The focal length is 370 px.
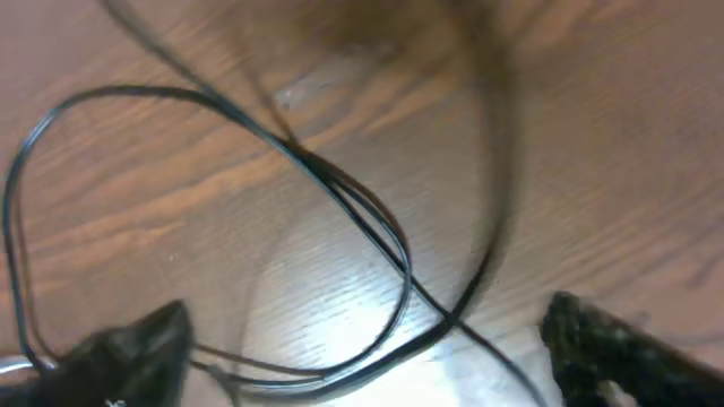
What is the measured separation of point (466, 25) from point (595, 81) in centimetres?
8.7

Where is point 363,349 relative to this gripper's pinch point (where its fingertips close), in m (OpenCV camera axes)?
(0.004, 0.070, 0.163)

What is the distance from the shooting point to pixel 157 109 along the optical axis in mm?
251

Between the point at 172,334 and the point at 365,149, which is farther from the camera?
the point at 365,149

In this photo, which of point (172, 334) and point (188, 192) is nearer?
point (172, 334)

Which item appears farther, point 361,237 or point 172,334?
point 361,237

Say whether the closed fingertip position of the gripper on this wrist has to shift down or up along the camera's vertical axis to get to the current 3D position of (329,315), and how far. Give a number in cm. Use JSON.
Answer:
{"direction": "down", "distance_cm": 4.5}

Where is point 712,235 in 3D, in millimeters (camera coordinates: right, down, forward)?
(224, 21, 230)

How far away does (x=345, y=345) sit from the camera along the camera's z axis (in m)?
0.259

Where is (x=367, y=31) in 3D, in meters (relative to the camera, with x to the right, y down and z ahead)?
(0.005, -0.109, 0.234)

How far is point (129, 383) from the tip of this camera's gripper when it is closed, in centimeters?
5.1

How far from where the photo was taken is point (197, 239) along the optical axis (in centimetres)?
25.9

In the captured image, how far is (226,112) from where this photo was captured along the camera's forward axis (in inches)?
9.75

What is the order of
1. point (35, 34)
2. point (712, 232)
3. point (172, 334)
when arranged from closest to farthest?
point (172, 334) < point (712, 232) < point (35, 34)

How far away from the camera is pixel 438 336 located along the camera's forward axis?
0.828 ft

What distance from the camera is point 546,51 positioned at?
0.226 metres

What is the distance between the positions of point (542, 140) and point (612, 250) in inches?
3.36

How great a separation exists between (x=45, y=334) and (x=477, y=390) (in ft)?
1.065

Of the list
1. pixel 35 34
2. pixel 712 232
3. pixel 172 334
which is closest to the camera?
pixel 172 334

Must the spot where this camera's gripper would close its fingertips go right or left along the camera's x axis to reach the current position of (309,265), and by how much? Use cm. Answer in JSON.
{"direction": "left", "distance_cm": 3.4}

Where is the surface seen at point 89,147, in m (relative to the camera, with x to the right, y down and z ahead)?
(-0.191, -0.039, 0.259)

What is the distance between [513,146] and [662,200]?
3.94 inches

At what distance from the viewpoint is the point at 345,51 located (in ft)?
0.777

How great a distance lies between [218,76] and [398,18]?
124mm

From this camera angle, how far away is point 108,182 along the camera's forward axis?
0.260 meters

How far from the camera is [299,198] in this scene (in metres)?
0.250
